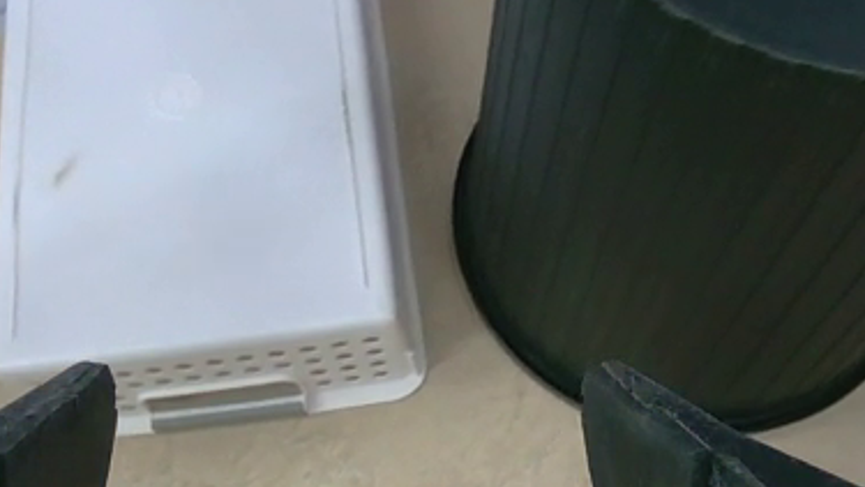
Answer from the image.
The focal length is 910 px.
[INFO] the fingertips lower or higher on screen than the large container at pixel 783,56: lower
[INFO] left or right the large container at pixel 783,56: right
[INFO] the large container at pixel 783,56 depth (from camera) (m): 0.207
